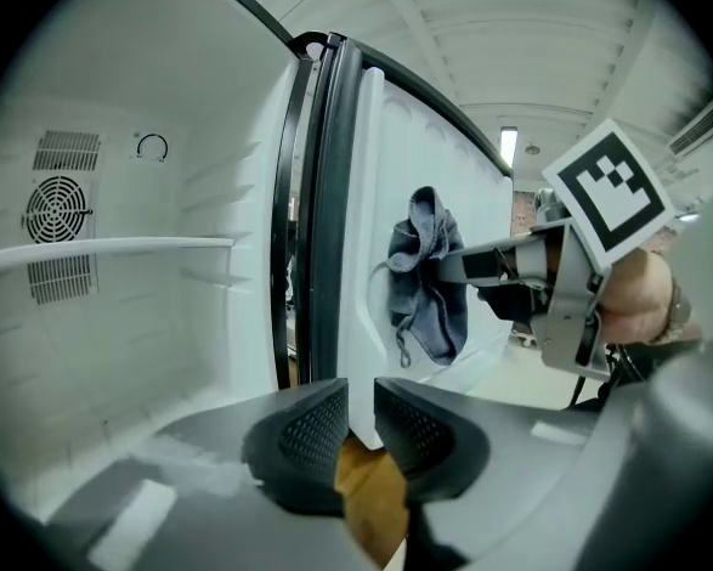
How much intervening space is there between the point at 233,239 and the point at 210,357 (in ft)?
0.575

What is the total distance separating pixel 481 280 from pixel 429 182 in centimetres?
13.0

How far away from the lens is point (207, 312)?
0.613 feet

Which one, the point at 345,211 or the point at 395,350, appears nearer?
the point at 345,211

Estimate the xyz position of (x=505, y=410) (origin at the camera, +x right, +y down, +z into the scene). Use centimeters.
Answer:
(5.4, 4.6, 4.8)

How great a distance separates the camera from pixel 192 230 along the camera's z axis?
0.180 metres

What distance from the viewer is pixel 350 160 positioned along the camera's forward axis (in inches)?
5.00

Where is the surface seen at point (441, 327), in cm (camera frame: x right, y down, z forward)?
(8.6, 4.3, 17.4)

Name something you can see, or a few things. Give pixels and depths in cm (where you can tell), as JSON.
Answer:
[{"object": "shelf", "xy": [98, 247]}, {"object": "cloth", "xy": [433, 292], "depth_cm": 17.3}]

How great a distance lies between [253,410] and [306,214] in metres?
0.124

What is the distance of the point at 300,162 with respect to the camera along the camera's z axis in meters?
0.127

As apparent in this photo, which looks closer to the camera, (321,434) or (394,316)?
(321,434)

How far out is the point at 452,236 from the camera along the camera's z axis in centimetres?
16.2

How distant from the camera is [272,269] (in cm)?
15.3

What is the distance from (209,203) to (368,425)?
0.278m

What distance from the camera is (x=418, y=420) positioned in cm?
6.5

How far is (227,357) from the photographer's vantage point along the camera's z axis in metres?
0.185

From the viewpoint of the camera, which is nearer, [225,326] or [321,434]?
[321,434]
